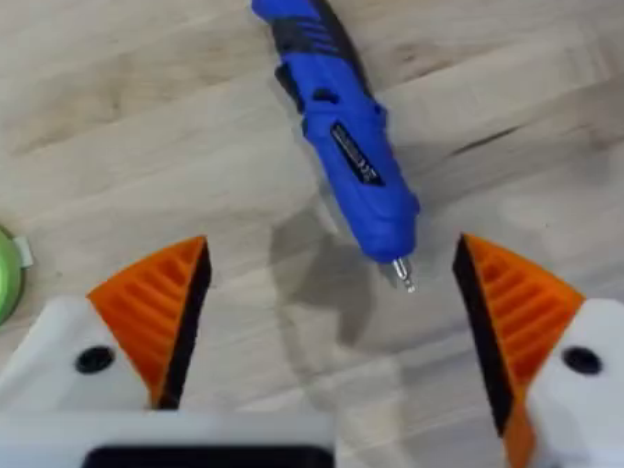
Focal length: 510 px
Q: From this vantage point, how far off is pixel (153, 237)? Answer in a sentence.
A: The depth of pixel (153, 237) is 379 mm.
Q: Please tell me the depth of pixel (183, 184) as seen from the camera. Answer in a sentence.
A: In this image, the depth of pixel (183, 184) is roughly 377 mm.
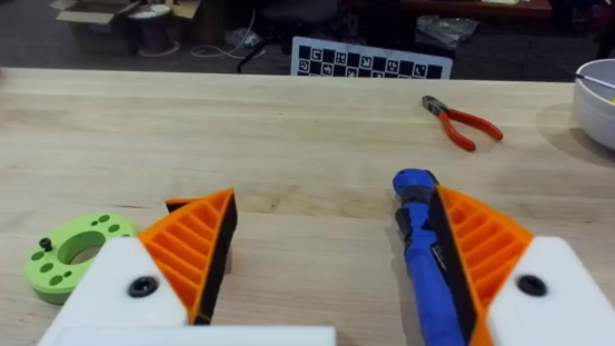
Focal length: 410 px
Q: From this vantage point, how far off is pixel (483, 47)? Answer in a sentence.
A: The depth of pixel (483, 47) is 3045 mm.
Q: Please tell me the depth of pixel (569, 33) as seen from the camera. Answer in a sentence.
A: In this image, the depth of pixel (569, 33) is roughly 3223 mm.
